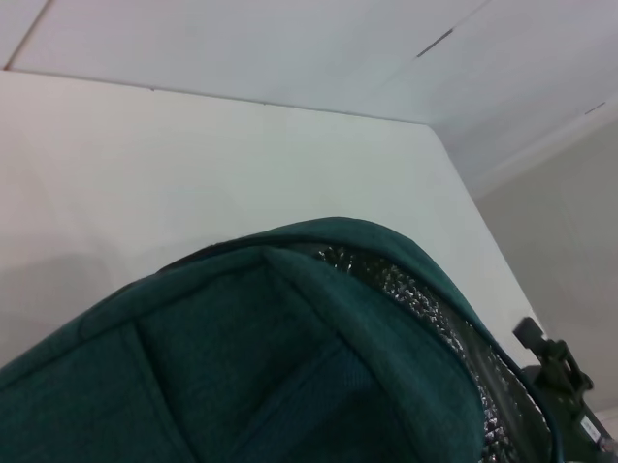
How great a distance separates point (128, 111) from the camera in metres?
0.431

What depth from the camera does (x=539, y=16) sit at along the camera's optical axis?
659 millimetres

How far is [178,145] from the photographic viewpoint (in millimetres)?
454

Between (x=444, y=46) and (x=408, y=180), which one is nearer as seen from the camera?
(x=444, y=46)

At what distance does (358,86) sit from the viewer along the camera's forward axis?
2.052ft

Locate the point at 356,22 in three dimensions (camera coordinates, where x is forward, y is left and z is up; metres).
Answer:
(0.502, -0.040, 0.177)

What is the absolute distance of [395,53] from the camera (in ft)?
1.938

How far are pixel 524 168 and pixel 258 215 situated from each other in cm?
126.5

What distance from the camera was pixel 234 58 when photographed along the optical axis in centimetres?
47.4

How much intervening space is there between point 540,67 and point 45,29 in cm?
67.4

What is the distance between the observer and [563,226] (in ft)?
5.359

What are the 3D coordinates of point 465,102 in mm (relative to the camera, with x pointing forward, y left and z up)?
(826, -216, 180)

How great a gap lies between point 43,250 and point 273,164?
244mm

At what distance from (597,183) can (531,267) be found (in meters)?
0.287

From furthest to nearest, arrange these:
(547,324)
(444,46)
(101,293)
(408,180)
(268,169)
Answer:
(547,324)
(408,180)
(444,46)
(268,169)
(101,293)

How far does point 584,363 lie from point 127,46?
1.627 m

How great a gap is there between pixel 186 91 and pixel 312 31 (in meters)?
0.114

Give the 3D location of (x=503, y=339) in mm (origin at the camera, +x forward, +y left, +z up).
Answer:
(710, -231, -129)

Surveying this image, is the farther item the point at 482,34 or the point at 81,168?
the point at 482,34

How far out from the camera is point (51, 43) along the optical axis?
0.369m

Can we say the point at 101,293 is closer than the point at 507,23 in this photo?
Yes

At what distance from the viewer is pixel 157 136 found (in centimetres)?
44.1

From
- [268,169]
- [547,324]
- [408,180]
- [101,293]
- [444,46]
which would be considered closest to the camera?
[101,293]
